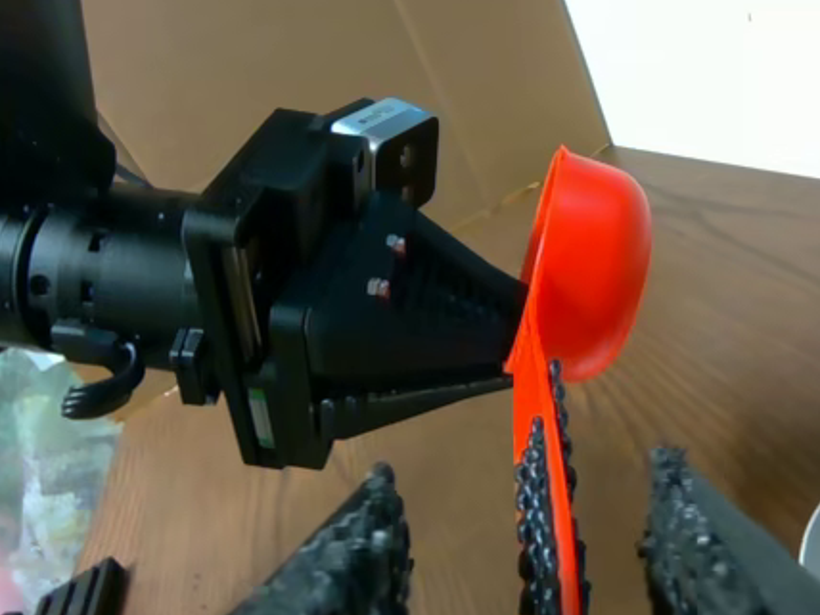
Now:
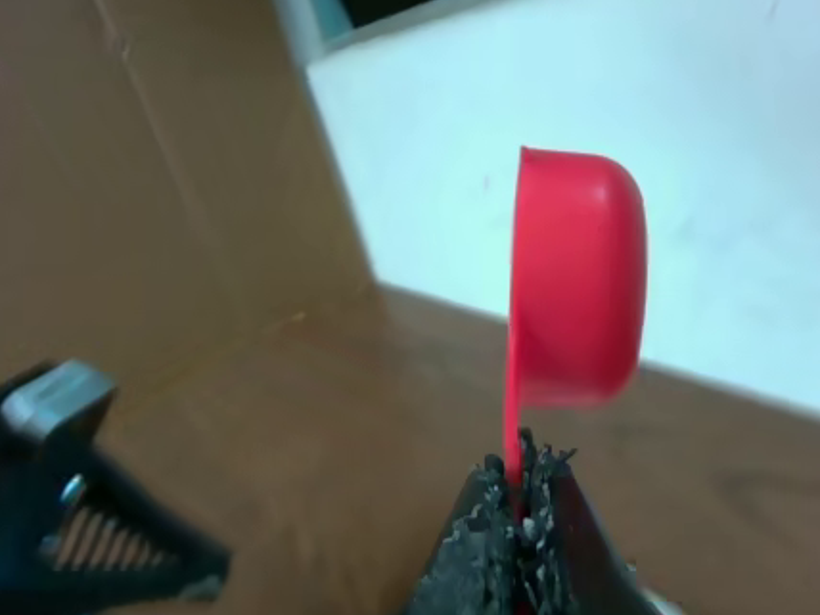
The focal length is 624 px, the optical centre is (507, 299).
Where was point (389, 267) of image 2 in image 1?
[626, 126]
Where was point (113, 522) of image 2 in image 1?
moved
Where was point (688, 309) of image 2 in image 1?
out of view
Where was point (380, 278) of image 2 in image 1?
[614, 142]
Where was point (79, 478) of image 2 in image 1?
moved
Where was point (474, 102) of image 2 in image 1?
out of view
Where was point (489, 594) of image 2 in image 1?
on the gripper
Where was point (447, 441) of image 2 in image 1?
[717, 299]
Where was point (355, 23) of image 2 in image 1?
out of view
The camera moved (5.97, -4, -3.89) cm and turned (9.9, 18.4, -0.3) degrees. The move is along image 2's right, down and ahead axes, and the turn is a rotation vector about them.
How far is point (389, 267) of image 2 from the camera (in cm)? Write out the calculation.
In image 1: (626, 126)
Lens distortion: small
With the camera's turn undone = (626, 126) rotated by (-9.9, -18.4, 0.3) degrees = (423, 240)
Shift in x = 423 − 389 = 34 px
Pixels from centre = 423 − 507 = -84 px
Depth = (focal length × move right − pixels from centre × move ahead) / shift = (624 × 5.97 − (-84) × (-3.89)) / 34 = (3725.28 − 326.76) / 34 = 3398.52 / 34 = 100.0 cm
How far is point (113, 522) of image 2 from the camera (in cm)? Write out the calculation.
In image 1: it moved, so can't triangulate
Depth by eye ≈ 22.2 cm
